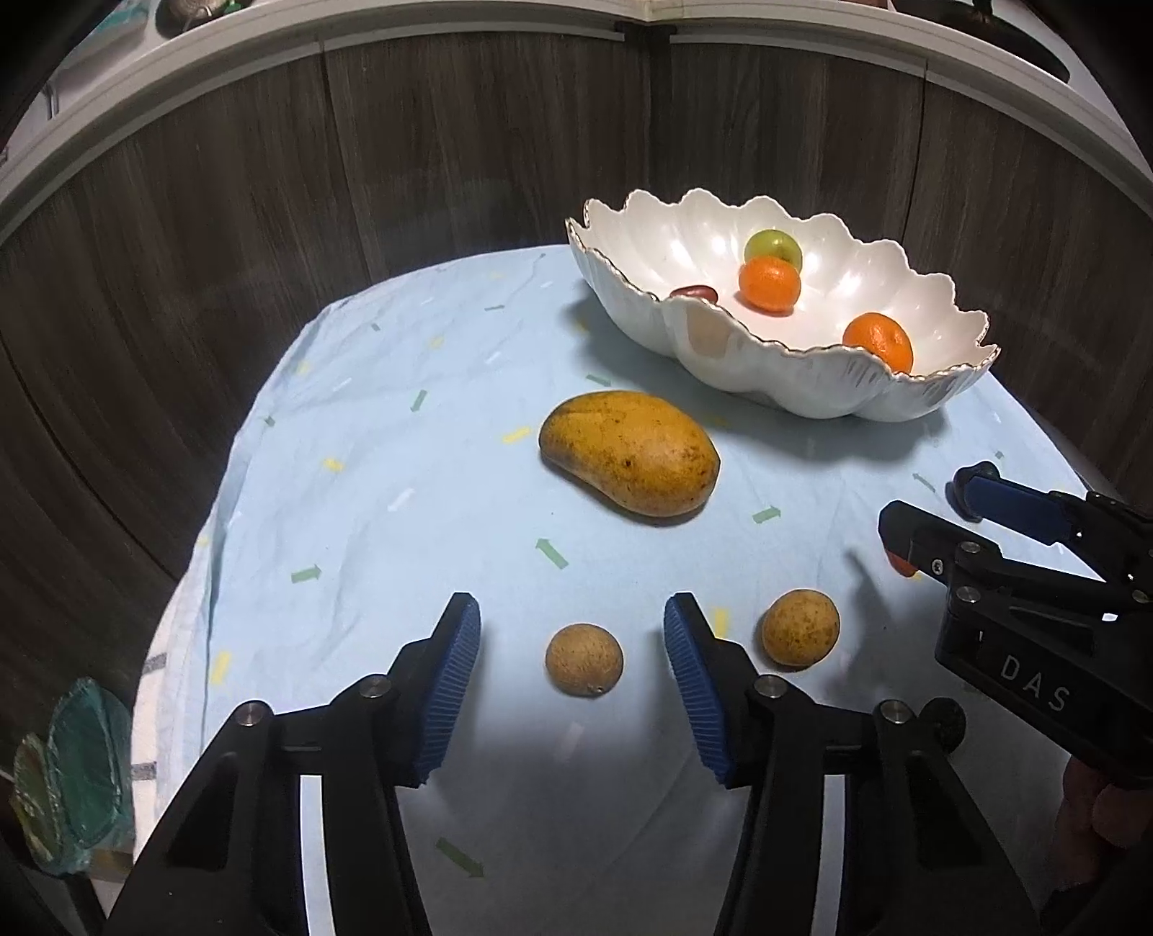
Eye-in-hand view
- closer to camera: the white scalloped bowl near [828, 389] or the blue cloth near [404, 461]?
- The white scalloped bowl.
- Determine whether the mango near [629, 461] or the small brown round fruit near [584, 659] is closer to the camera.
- The small brown round fruit.
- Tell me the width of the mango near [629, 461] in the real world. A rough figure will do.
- Approximately 5 cm.
